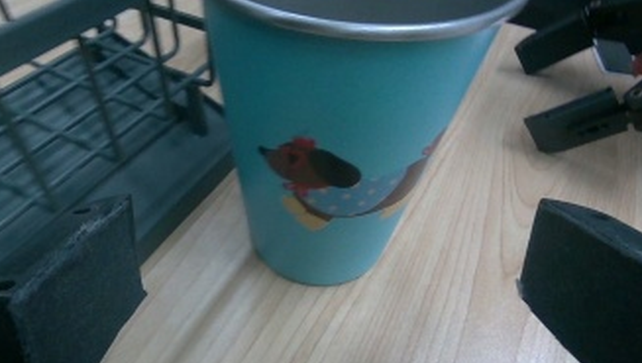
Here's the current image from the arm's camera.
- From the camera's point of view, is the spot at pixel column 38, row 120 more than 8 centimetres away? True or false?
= true
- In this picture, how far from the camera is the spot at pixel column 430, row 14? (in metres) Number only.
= 0.144
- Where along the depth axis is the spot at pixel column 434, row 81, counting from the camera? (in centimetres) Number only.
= 9.8
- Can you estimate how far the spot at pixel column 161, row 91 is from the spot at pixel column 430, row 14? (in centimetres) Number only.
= 12.8
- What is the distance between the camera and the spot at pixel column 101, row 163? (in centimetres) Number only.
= 17.2
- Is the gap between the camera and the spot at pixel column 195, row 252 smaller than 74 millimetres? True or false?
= false
